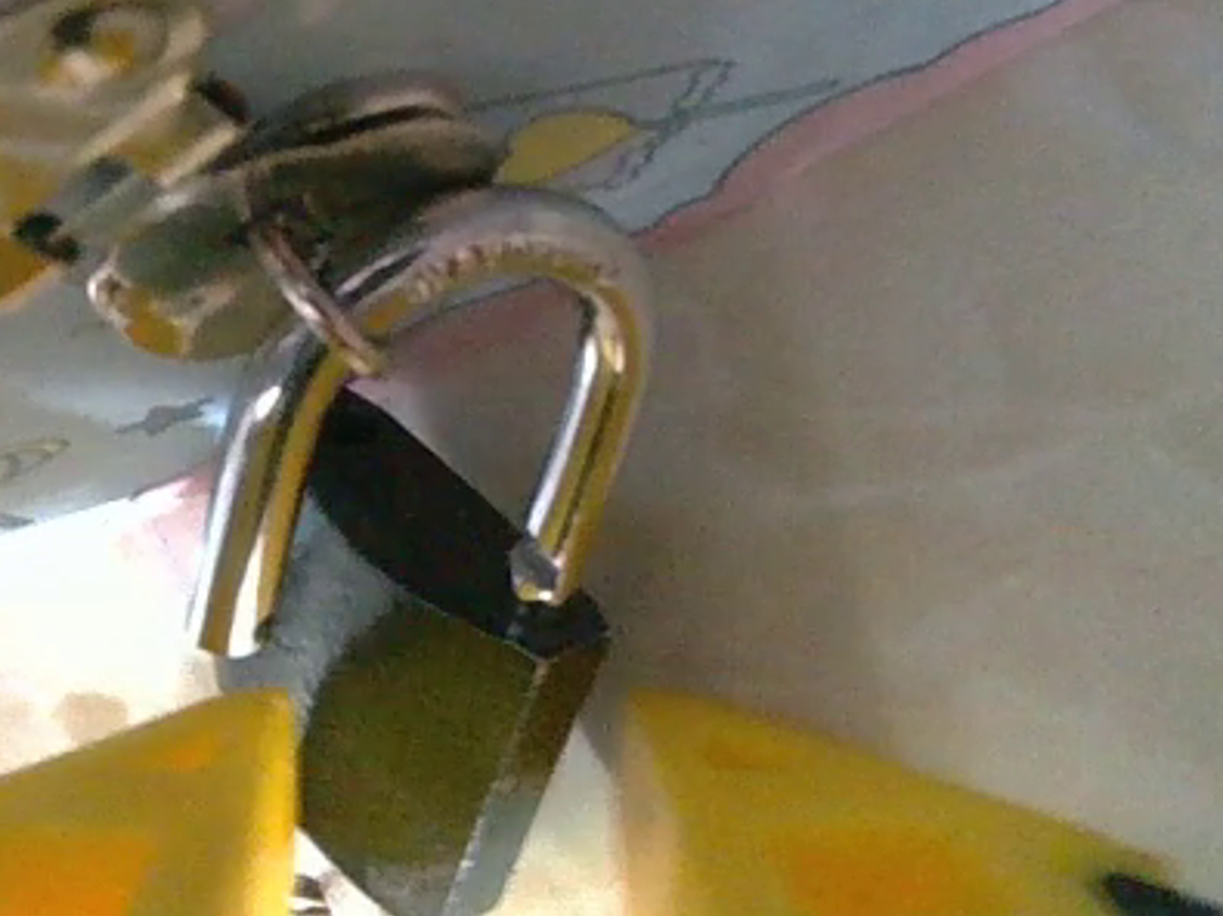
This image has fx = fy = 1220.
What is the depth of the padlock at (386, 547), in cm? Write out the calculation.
True size: about 2.5 cm
Endpoints: (210, 517), (576, 580)
Size in pixels = sqrt((576 - 210)^2 + (580 - 517)^2) = 371 px
Distance = focal length * true size / size in pixels = 1220 * 2.5 / 371 = 8.2 cm
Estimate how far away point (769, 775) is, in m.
0.075
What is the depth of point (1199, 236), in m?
0.080
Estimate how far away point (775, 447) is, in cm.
9.2
